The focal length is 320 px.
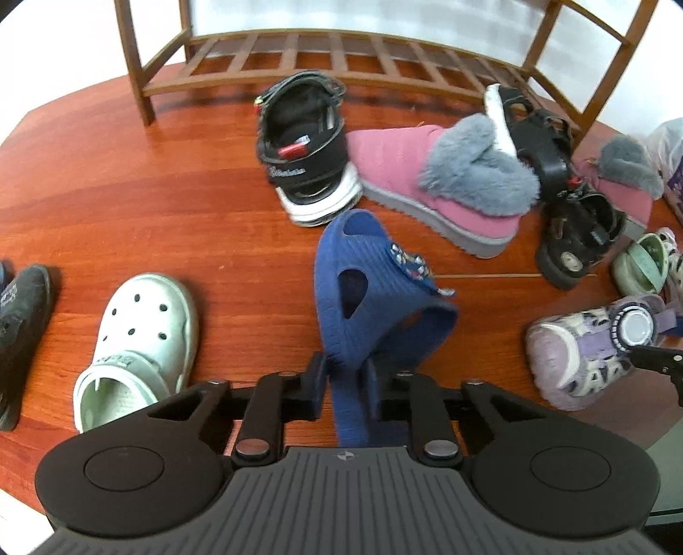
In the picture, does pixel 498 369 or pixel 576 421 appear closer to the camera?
pixel 576 421

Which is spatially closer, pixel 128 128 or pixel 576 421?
pixel 576 421

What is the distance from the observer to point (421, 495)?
4.7 cm

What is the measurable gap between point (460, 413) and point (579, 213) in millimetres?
251

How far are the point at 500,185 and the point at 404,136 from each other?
0.095 meters

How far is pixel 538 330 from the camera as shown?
0.728ft

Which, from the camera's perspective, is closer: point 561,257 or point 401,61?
point 561,257

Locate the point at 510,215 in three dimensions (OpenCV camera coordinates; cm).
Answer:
(13.4, -5.4, 23.9)

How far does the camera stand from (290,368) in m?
0.218

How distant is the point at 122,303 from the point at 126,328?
2.1 centimetres

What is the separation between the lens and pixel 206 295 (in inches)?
9.32

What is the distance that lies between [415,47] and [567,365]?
21.07 inches

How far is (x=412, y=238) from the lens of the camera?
0.289 m

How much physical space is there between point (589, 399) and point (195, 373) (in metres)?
0.319

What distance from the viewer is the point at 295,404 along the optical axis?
9.1cm

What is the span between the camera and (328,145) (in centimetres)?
21.0

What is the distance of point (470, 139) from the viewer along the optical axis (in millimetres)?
211

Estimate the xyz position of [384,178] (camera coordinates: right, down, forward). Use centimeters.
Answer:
(3.2, -9.1, 27.7)

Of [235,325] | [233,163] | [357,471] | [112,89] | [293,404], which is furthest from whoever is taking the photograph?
[112,89]

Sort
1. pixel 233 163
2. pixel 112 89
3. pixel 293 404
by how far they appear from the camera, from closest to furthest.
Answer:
pixel 293 404 < pixel 233 163 < pixel 112 89

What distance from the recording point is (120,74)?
42.2cm

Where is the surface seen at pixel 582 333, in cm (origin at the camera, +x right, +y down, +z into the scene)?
(19.1, 4.3, 20.9)

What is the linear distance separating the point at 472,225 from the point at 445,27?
1.558ft
